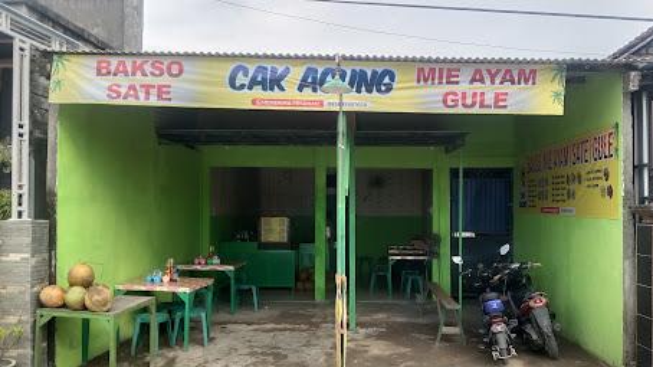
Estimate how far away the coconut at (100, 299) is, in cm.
558.6
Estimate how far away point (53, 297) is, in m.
5.609
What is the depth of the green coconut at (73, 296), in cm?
559.0
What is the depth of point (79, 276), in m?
5.758
